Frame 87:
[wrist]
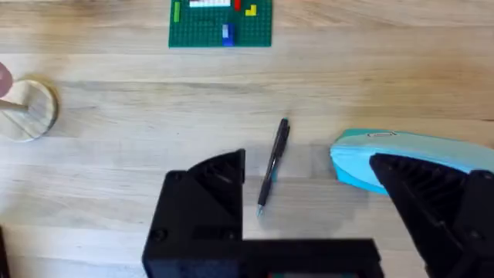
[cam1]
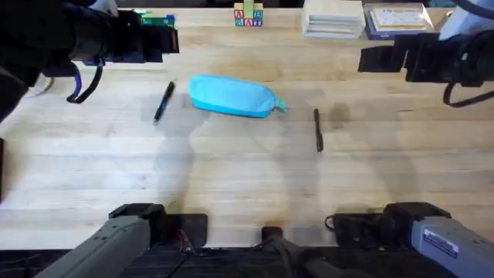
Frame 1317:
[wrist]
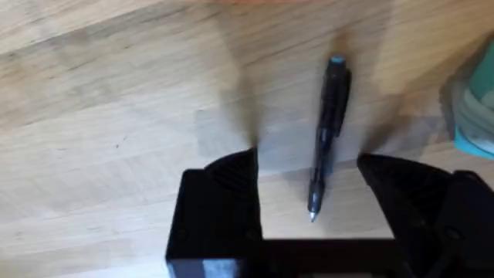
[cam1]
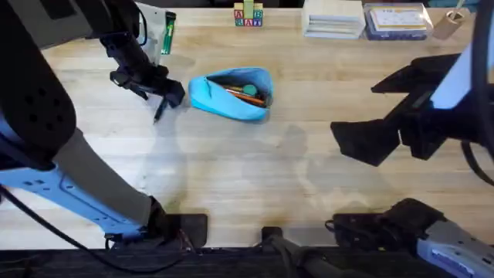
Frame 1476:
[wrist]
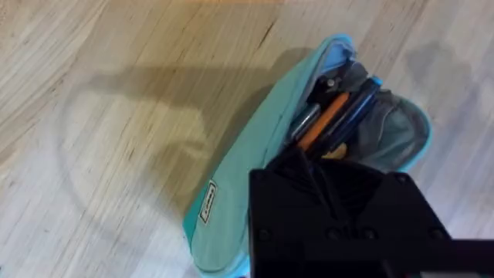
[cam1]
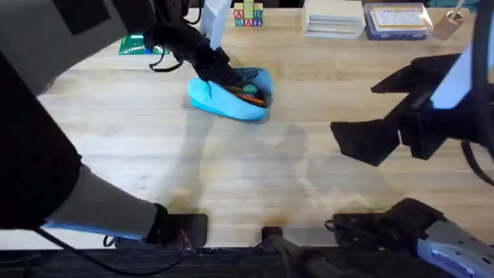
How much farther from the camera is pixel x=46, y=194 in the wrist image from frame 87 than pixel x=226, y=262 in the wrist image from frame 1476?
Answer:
0.221 m
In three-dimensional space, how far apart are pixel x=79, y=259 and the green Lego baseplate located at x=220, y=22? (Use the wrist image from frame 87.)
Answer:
0.412 m
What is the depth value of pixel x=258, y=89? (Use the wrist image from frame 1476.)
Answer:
0.288 m
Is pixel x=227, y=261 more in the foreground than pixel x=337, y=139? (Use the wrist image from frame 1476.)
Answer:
yes
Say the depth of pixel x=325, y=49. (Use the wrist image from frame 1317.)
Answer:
0.164 m
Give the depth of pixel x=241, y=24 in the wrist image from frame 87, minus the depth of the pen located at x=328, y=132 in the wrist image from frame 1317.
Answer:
0.250 m
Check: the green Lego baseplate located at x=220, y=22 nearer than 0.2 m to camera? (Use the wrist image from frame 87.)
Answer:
no
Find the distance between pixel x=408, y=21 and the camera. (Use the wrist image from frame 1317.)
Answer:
0.154 m
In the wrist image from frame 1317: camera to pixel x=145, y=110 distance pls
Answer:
0.190 m
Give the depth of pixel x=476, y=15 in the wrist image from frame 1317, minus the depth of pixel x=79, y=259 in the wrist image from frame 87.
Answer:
-0.262 m
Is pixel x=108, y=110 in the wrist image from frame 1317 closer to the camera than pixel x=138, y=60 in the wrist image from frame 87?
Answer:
yes
